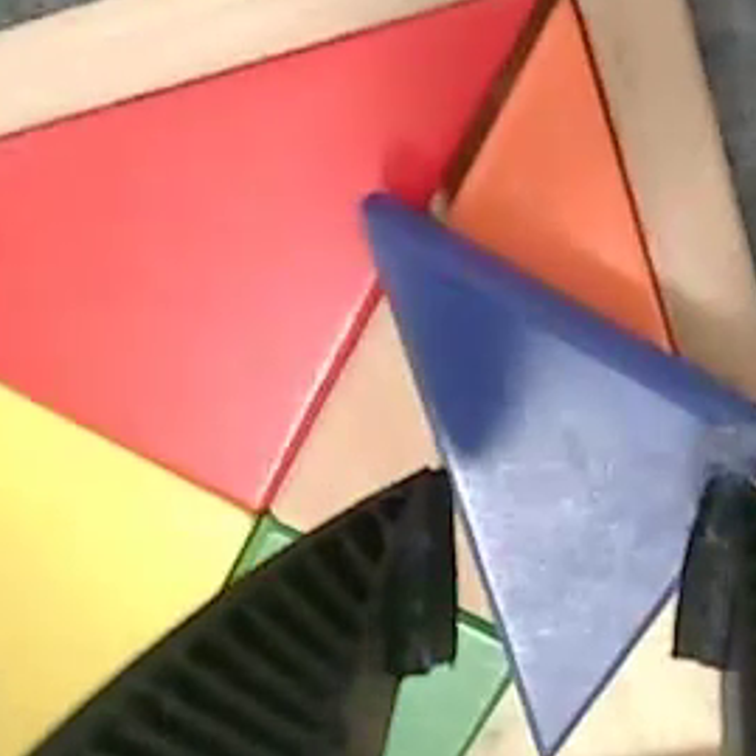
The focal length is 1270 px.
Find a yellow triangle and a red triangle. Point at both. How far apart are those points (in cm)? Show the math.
Yellow triangle: at (40, 552), depth ~ 16.2 cm
Red triangle: at (147, 262), depth ~ 14.4 cm
Gap in the image plane ~ 4.1 cm
Depth gap = 16.2 - 14.4 = 1.8 cm
Distance = sqrt(gap in the image plane**2 + depth gap**2) = sqrt(4.1**2 + 1.8**2) = 4.5 cm
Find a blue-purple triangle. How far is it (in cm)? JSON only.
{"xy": [585, 439], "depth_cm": 13.3}
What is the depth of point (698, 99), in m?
0.128
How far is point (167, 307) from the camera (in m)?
0.145
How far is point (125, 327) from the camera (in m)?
0.147
